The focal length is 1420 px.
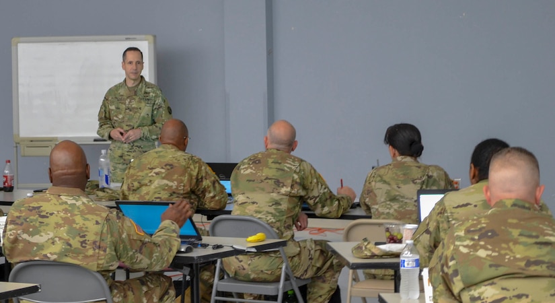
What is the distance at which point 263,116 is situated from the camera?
47.6 feet

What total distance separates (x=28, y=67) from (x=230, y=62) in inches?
83.5

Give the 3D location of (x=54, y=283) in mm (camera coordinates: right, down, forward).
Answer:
(-800, 471, 5098)

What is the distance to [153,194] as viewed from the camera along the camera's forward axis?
8273 millimetres

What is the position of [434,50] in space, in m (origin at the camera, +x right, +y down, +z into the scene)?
(1.54, -0.99, 13.91)

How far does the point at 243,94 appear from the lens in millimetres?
14602

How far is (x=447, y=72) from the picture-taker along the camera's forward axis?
45.5 feet

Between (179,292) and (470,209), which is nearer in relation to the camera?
(470,209)

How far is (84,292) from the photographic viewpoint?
5.09 m

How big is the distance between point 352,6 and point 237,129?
173cm

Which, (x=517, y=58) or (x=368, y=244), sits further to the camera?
(x=517, y=58)

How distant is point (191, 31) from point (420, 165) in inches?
304

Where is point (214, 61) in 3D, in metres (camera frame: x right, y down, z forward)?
(-0.67, -0.96, 15.16)

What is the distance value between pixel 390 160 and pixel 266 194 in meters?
6.79

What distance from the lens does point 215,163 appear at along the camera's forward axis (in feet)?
44.7

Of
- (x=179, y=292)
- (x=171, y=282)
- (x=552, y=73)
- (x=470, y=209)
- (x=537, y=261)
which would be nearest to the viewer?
(x=537, y=261)

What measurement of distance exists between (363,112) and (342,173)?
701 millimetres

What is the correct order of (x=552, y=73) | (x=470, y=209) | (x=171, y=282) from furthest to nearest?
(x=552, y=73), (x=171, y=282), (x=470, y=209)

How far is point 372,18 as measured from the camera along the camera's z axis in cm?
1420

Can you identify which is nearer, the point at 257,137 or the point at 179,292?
the point at 179,292

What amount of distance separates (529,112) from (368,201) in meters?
5.95

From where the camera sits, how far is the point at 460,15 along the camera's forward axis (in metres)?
13.8

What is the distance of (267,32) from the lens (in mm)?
14469
